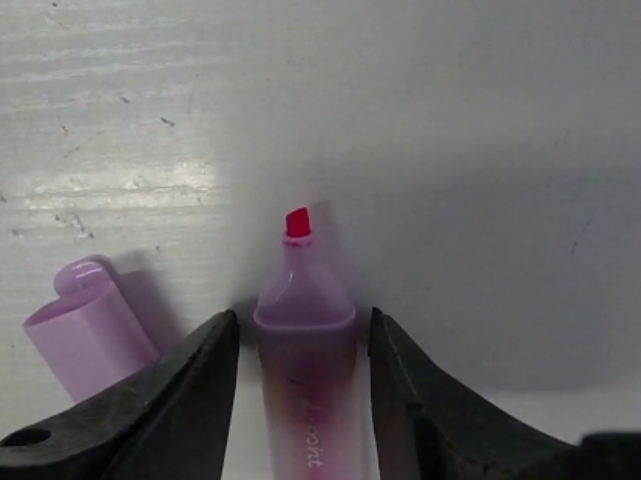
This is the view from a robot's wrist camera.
Is 'go left' good advice for getting the gripper to the purple cap at <91, 327>, judging by the camera view? Format: JSON Answer: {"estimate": "yes"}
If the gripper must move toward the purple cap at <91, 327>, should it shift left or right in the camera image? Format: JSON Answer: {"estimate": "left"}
